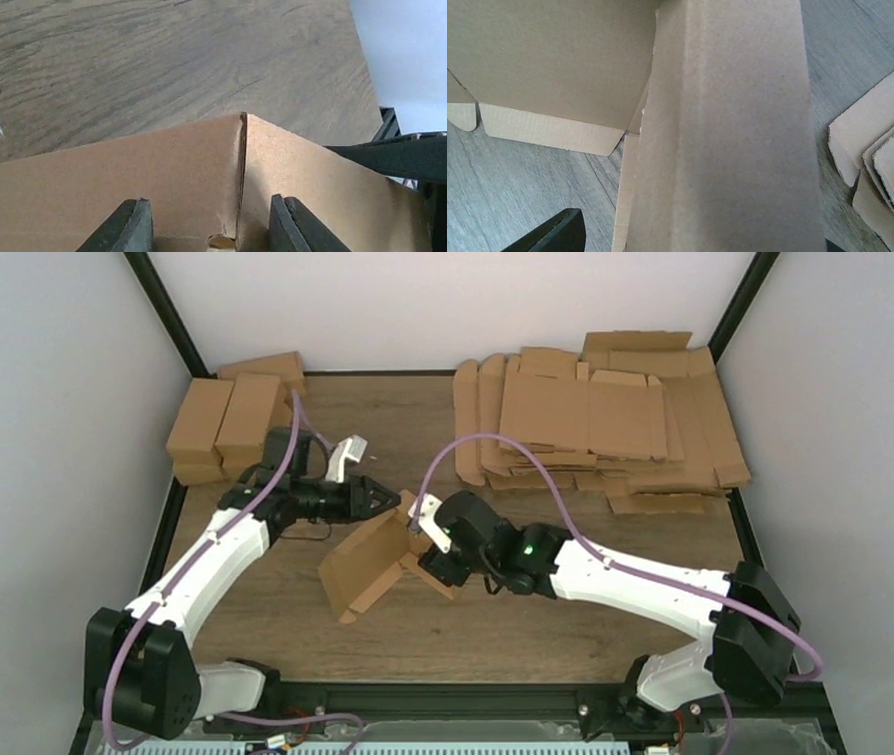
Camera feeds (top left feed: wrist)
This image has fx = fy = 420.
the box at column 77, row 206 distance from fingertips: 5.6cm.
